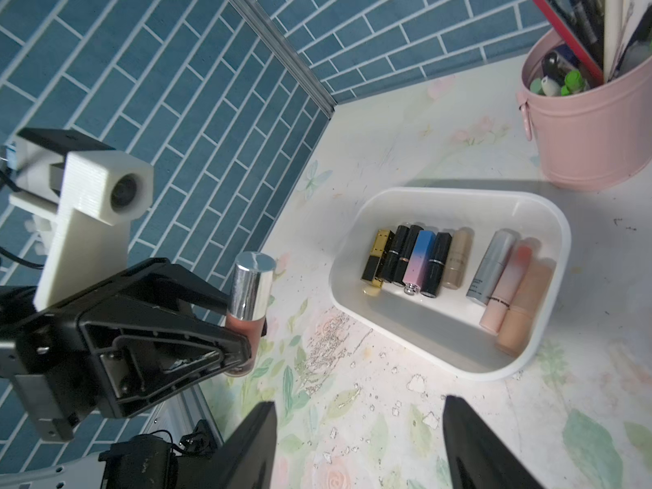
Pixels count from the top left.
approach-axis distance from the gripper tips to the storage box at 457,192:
0.24 meters
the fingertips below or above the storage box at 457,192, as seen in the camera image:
below
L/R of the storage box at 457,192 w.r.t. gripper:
right
